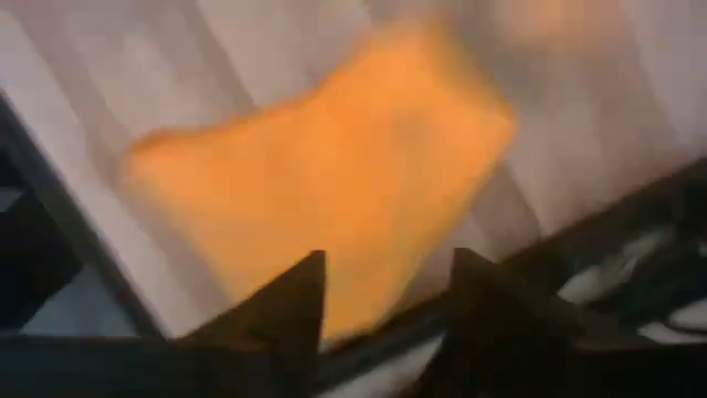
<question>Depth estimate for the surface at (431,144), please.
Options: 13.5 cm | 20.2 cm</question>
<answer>20.2 cm</answer>
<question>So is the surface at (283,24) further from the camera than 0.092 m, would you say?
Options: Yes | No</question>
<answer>Yes</answer>
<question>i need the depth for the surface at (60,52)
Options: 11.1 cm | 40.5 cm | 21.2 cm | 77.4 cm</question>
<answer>21.2 cm</answer>
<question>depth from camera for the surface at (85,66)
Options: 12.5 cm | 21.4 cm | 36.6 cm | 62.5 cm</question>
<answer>21.4 cm</answer>
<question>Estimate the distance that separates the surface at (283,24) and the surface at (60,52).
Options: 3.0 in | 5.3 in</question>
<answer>5.3 in</answer>
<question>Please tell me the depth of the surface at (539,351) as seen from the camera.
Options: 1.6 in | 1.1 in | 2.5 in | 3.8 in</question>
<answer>2.5 in</answer>
